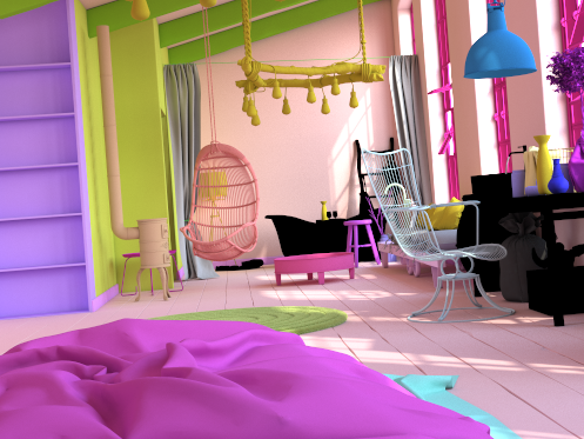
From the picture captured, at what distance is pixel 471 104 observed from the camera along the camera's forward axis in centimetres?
1093

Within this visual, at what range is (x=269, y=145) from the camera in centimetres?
1548

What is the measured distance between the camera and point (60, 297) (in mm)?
10169

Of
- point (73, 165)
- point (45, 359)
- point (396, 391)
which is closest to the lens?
point (396, 391)

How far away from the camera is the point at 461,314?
7352mm

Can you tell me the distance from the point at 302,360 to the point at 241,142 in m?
12.4

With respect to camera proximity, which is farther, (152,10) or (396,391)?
(152,10)

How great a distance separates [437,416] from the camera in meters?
2.91

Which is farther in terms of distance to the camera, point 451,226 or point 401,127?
point 401,127

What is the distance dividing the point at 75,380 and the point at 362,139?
41.2 ft

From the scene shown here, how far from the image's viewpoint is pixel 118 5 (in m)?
11.1

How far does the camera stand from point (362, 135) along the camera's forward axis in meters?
15.6

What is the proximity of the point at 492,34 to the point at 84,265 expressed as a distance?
189 inches

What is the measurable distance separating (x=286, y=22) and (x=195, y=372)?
42.5 ft

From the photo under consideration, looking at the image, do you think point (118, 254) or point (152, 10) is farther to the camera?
point (118, 254)

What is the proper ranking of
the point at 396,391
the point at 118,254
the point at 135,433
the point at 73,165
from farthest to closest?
1. the point at 118,254
2. the point at 73,165
3. the point at 396,391
4. the point at 135,433

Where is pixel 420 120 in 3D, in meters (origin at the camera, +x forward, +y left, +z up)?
(13.67, -1.69, 1.31)

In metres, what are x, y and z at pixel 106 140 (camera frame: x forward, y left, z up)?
(10.69, 1.87, 0.80)

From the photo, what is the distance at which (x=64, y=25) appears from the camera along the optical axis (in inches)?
399

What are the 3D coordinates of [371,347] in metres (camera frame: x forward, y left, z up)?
(6.13, -0.47, -0.75)

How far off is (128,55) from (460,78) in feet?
12.5

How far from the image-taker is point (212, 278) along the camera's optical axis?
13425mm

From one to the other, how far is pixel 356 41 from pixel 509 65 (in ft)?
28.2
